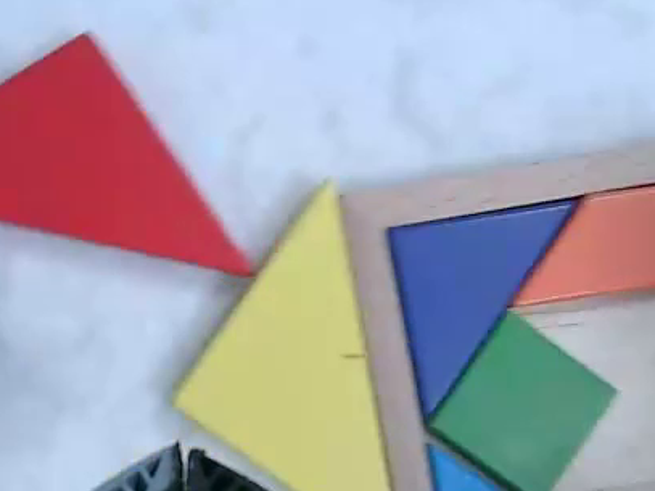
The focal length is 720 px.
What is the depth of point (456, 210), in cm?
18.1
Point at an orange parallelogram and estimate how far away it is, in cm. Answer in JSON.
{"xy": [642, 237], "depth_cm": 18.3}
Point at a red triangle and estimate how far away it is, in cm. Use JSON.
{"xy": [47, 158], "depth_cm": 16.8}
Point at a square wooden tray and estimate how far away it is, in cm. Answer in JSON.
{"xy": [370, 264], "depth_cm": 17.9}
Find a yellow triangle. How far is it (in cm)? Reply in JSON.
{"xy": [303, 383], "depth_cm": 17.5}
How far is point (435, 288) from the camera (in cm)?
17.9
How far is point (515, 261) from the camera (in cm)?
18.1
